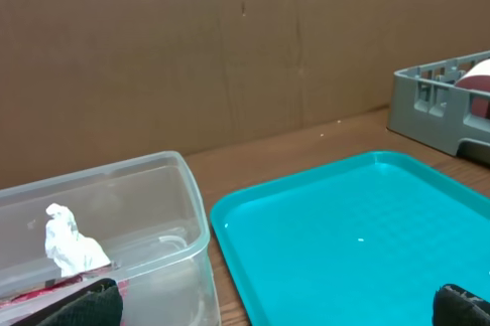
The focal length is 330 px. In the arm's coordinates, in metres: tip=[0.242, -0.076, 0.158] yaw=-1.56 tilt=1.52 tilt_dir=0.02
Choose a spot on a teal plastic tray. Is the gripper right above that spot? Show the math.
Teal plastic tray: pixel (351, 235)
Where the gripper would land: below the picture
Gap right in the picture ≈ 0.066 m
Gap up in the picture ≈ 0.222 m
Picture right, in the arm's axes = (cos(yaw), sin(yaw)) = (cos(-1.56), sin(-1.56)) = (0.011, -1.000)
Picture up, in the arm's axes = (-sin(yaw), cos(yaw)) = (1.000, 0.011)
Move = gap right × picture right + gap up × picture up = 0.066 × (0.011, -1.000) + 0.222 × (1.000, 0.011) = (0.223, -0.064) m
New position = tip + move = (0.242, -0.076) + (0.223, -0.064) = (0.465, -0.140) m
Distance to move = √(0.223² + (-0.064)²) = 0.232 m
Lined up (within 0.02 m)? 0.232 ≥ 0.02, so no
